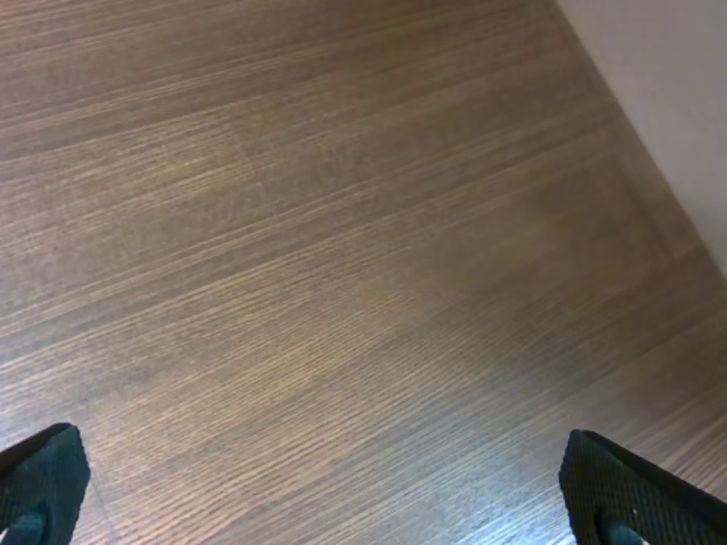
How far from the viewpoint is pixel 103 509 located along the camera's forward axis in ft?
0.886

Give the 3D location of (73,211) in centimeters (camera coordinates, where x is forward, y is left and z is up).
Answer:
(30.0, 18.6, 3.9)

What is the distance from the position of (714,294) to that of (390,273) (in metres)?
0.279

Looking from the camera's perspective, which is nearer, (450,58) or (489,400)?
(489,400)

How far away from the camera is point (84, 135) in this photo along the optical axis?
0.312m

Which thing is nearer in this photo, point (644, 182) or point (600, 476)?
point (600, 476)

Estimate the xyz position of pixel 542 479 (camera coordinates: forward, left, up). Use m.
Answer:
(0.348, -0.123, -0.142)

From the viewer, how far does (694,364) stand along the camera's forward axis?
404 mm

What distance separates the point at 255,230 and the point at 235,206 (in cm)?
2.2

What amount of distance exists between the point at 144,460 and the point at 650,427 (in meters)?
0.356

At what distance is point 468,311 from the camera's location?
36.1cm

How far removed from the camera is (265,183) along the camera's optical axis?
340 millimetres

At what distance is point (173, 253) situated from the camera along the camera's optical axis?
1.023 feet

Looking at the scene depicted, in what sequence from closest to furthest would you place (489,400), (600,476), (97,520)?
(600,476) < (97,520) < (489,400)

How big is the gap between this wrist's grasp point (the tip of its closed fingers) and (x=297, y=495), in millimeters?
234

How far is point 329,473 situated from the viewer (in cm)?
30.9

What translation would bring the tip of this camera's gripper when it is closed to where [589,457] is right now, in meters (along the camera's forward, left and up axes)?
(-0.005, -0.048, 0.002)

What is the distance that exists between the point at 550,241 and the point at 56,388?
0.359 m

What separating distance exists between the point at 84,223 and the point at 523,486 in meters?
0.340

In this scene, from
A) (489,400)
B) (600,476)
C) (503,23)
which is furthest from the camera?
(503,23)

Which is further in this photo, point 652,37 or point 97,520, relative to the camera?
point 652,37

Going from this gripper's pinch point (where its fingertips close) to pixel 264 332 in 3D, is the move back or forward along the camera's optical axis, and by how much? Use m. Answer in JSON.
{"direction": "forward", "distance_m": 0.223}

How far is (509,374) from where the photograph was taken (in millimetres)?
359

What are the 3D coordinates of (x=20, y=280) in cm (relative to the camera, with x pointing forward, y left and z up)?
(28.3, 21.0, -0.5)

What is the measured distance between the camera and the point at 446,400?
0.342m

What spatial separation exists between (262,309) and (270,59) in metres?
0.189

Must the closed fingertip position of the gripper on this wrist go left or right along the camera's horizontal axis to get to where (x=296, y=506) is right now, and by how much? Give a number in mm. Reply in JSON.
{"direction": "left", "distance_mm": 34}
